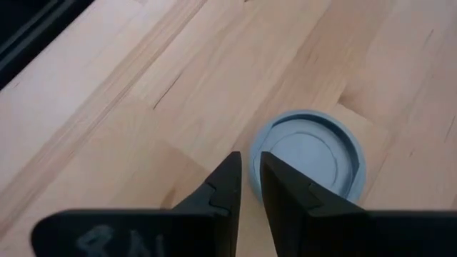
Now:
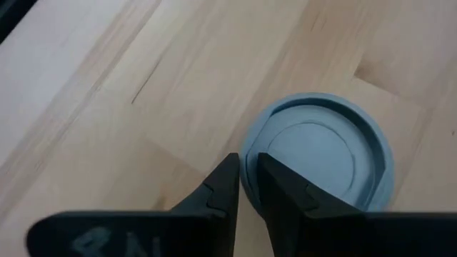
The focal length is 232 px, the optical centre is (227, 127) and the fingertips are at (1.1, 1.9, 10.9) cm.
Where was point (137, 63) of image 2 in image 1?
[160, 76]
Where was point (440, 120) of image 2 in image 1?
[402, 142]
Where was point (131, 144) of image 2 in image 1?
[149, 143]
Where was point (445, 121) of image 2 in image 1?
[406, 143]
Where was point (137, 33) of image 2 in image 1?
[162, 51]
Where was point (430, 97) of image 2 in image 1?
[395, 124]
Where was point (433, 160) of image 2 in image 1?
[395, 173]
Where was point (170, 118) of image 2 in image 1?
[184, 124]
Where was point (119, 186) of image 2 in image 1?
[136, 179]
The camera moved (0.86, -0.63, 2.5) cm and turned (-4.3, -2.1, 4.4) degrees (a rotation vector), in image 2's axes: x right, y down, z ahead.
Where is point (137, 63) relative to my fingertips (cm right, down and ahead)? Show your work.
In image 1: (160, 76)
Lens distortion: small
With the camera's turn undone = (160, 76) rotated by (4.3, 2.1, -4.4) degrees = (164, 63)
Disparity in x = 164 − 137 = 27 px
Pixels from centre = 164 − 227 = -63 px
Depth = (focal length × move right − pixels from centre × move ahead) ÷ disparity = (232 × 0.86 − (-63) × 2.5) ÷ 27 = (199.52 − (-157.5)) ÷ 27 = 357.02 ÷ 27 = 13.2 cm
Right of the camera = (x − centre x) × depth ÷ focal length = (137 − 227) × 13.2 ÷ 232 = -5.1 cm
Down from the camera = (y − centre y) × depth ÷ focal length = (63 − 127) × 13.2 ÷ 232 = -3.6 cm
Offset = (right, down, depth) − fingertips = (-5.1, -3.6, 13.2) − (1.1, 1.9, 10.9) = (-6.2, -5.5, 2.3) cm
Between the fingers? no
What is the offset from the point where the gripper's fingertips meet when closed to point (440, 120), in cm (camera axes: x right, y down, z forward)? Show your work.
In image 1: (402, 142)
Lens distortion: small
With the camera's turn undone = (402, 142) rotated by (4.3, 2.1, -4.4) degrees = (416, 111)
Disparity in x = 416 − 440 = -24 px
Pixels from centre = 416 − 227 = 189 px
Depth = (focal length × move right − pixels from centre × move ahead) ÷ disparity = (232 × 0.86 − 189 × 2.5) ÷ (-24) = (199.52 − 472.5) ÷ (-24) = -272.98 ÷ (-24) = 11.4 cm
Right of the camera = (x − centre x) × depth ÷ focal length = (440 − 227) × 11.4 ÷ 232 = 10.5 cm
Down from the camera = (y − centre y) × depth ÷ focal length = (120 − 127) × 11.4 ÷ 232 = -0.3 cm
Offset = (right, down, depth) − fingertips = (10.5, -0.3, 11.4) − (1.1, 1.9, 10.9) = (9.4, -2.2, 0.5) cm
Between the fingers? no
